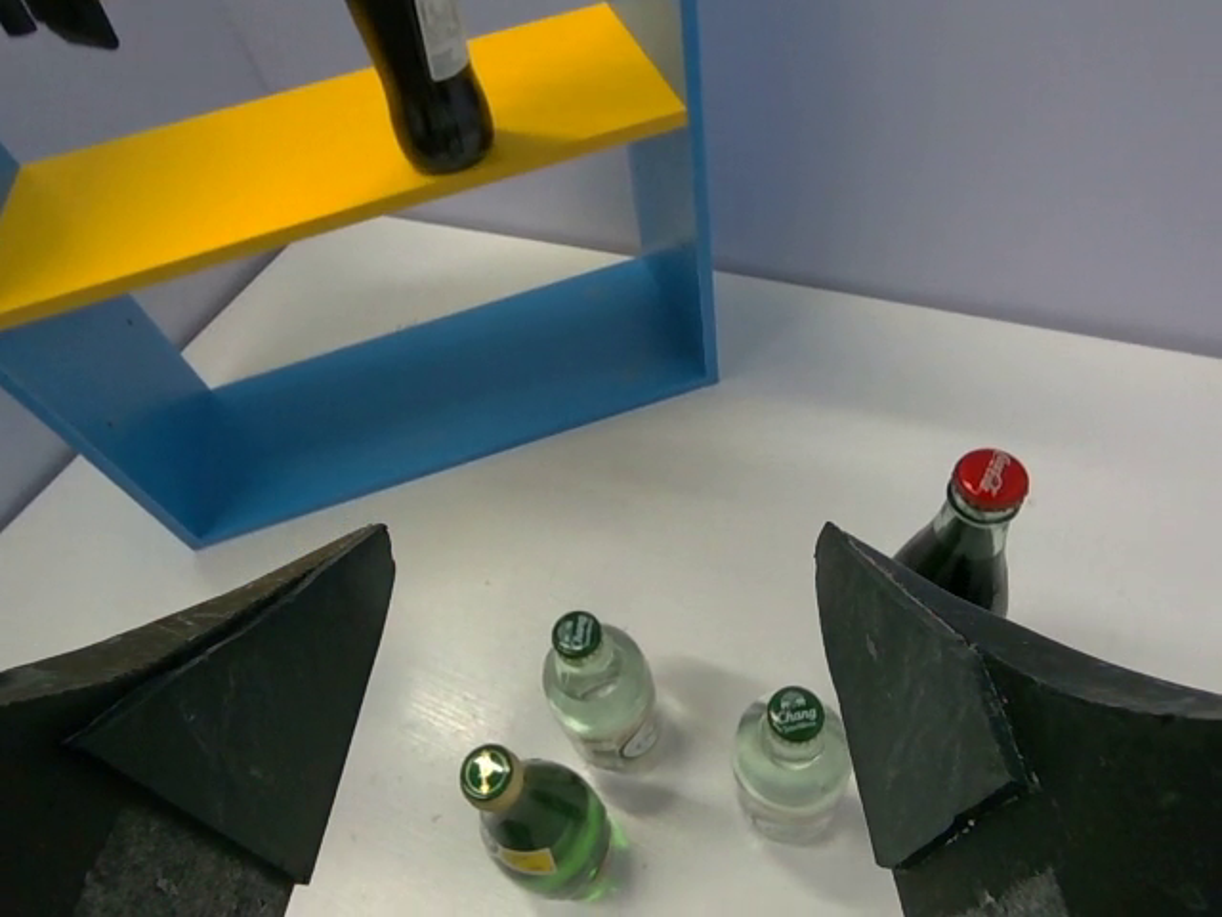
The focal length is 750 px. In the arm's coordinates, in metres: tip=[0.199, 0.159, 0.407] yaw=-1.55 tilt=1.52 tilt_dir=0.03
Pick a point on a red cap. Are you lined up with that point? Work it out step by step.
Red cap: at (988, 480)
Spot straight below the gripper: (718, 869)
Error right in the image ≈ 0.126 m
Error up in the image ≈ 0.091 m
Image right, in the arm's axes = (cos(yaw), sin(yaw)) = (cos(-1.55), sin(-1.55)) = (0.021, -1.000)
Image up, in the arm's axes = (-sin(yaw), cos(yaw)) = (1.000, 0.021)
Move = error right × image right + error up × image up = 0.126 × (0.021, -1.000) + 0.091 × (1.000, 0.021) = (0.094, -0.124) m
Target = tip + move = (0.199, 0.159) + (0.094, -0.124) = (0.293, 0.035) m
Length of the move = √(0.094² + (-0.124)²) = 0.156 m
Lined up (within 0.02 m)? 0.156 ≥ 0.02, so no
